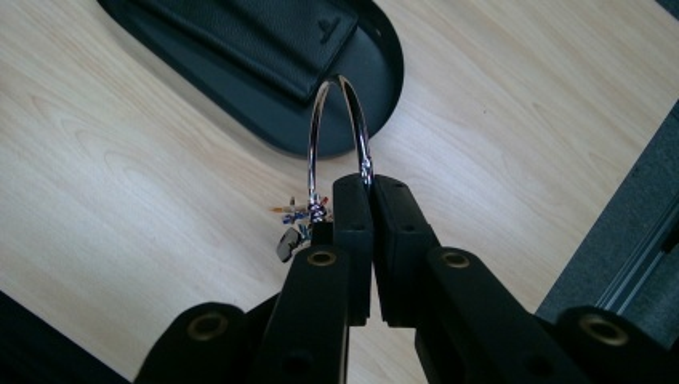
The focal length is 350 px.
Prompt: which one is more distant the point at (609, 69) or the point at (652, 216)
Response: point at (652, 216)

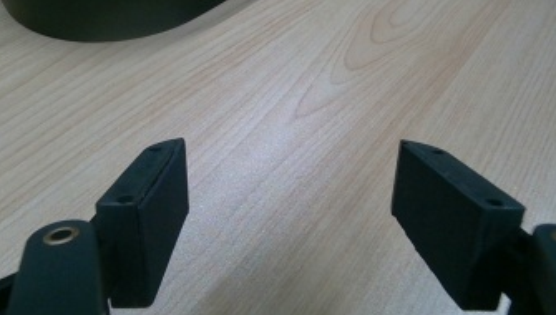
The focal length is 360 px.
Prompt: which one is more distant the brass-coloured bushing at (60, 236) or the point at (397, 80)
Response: point at (397, 80)

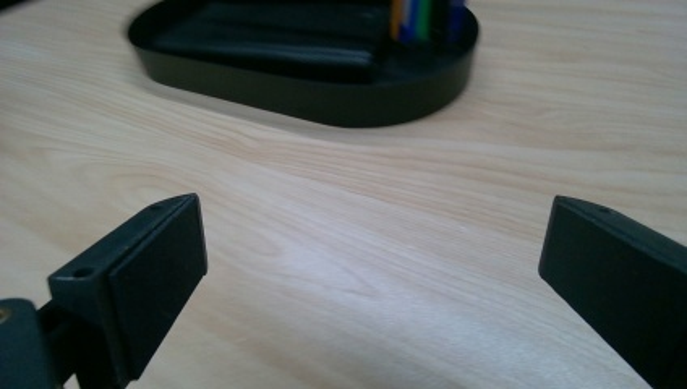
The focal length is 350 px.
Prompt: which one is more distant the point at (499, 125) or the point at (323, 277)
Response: point at (499, 125)

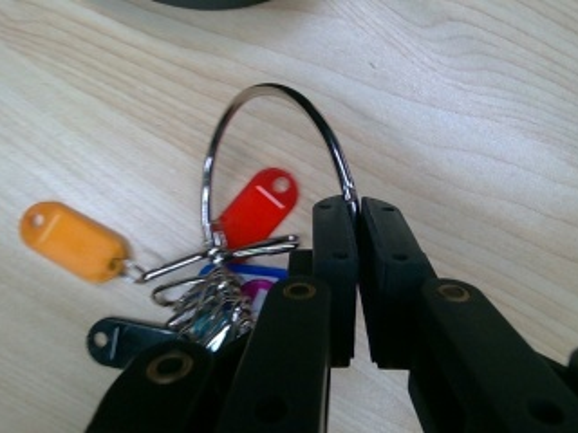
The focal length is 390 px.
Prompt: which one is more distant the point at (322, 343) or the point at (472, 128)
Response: point at (472, 128)

